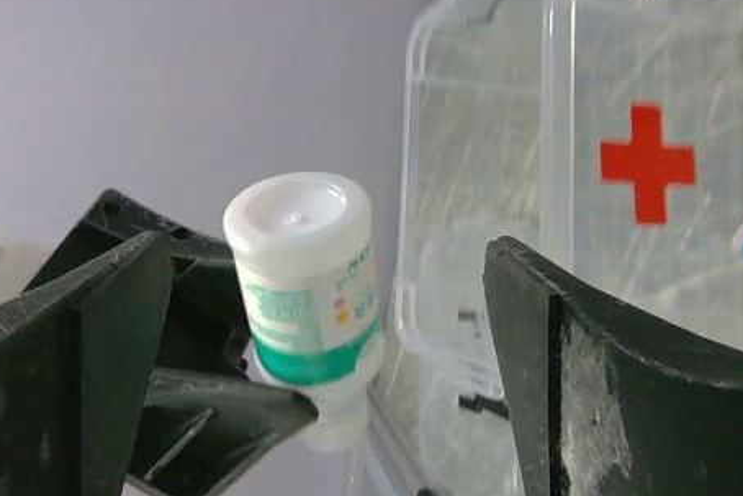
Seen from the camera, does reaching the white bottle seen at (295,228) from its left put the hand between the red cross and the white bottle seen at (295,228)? no
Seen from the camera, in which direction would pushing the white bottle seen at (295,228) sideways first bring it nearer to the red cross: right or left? right
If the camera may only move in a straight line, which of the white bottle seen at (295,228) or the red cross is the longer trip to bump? the red cross
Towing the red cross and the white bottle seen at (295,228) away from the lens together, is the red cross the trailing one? no
